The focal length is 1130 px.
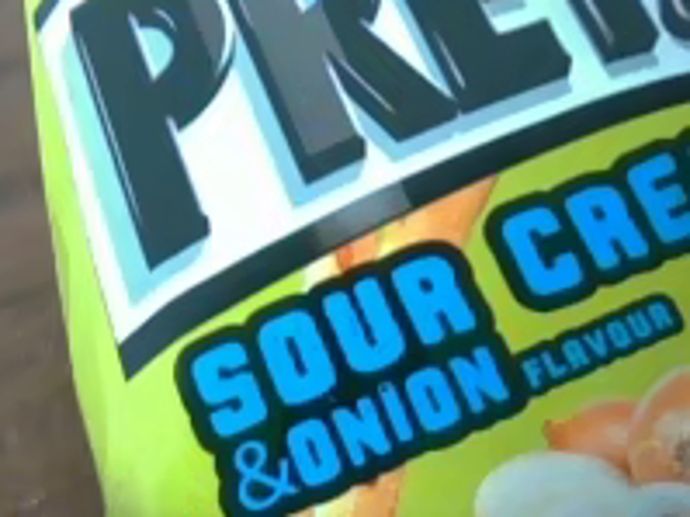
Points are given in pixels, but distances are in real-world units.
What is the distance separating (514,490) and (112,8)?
5.2 centimetres

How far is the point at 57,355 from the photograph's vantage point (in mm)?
132

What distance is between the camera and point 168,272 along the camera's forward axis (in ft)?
0.30

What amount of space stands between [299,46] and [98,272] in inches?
0.92

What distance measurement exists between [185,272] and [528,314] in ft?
0.09

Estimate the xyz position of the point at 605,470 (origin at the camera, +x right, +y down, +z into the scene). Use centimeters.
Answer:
(1.8, 1.5, 7.7)

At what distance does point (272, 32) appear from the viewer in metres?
0.09

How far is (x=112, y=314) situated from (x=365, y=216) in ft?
0.07

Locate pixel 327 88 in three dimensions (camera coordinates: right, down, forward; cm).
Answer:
(-0.1, -1.3, 9.2)

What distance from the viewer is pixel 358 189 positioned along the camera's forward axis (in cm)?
8.8

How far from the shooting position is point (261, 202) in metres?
0.09

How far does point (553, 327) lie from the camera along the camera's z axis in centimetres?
8.1

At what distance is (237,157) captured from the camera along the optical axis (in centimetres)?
9.2

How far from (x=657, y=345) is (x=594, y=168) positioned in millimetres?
15

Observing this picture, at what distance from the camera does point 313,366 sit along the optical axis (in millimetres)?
84

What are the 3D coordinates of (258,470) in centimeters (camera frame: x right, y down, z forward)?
(-0.6, 1.5, 8.3)

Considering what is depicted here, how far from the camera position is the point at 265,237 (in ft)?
0.29
